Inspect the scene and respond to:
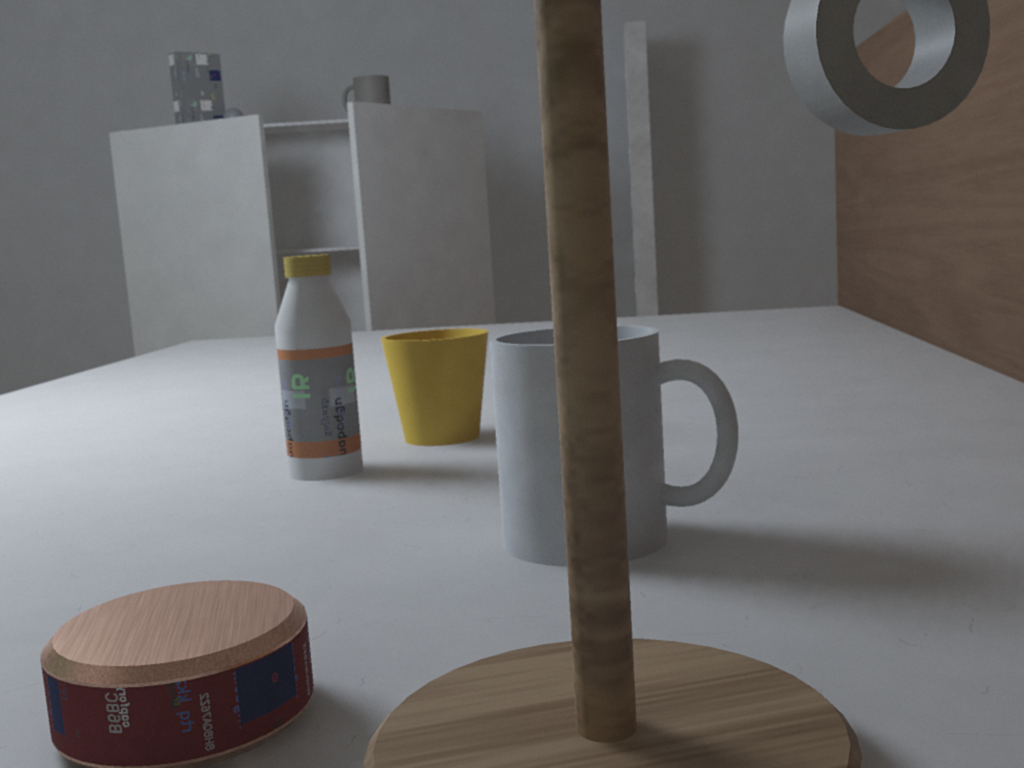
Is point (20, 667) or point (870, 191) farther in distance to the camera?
point (870, 191)

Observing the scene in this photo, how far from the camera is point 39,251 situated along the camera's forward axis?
10.019 ft

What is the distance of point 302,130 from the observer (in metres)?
2.345

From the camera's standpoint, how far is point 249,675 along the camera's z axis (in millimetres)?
330

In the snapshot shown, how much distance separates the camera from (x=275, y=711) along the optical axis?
33.9 cm

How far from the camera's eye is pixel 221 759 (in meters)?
0.329

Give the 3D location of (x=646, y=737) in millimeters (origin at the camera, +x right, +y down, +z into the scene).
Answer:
(38, 99, 300)

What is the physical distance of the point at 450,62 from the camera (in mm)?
3040

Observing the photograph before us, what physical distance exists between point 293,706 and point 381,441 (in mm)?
478

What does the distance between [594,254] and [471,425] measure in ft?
1.721

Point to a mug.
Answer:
(642, 441)

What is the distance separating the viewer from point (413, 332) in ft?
2.748

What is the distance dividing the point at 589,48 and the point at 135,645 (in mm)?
226

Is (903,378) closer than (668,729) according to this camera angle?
No

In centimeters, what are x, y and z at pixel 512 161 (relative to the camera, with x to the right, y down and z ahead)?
(0.1, -64.1, 308.9)

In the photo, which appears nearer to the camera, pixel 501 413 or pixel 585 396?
pixel 585 396

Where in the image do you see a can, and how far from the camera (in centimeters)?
(177, 675), 31.9 centimeters

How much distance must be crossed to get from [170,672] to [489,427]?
21.21 inches

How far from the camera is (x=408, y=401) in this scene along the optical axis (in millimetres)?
787
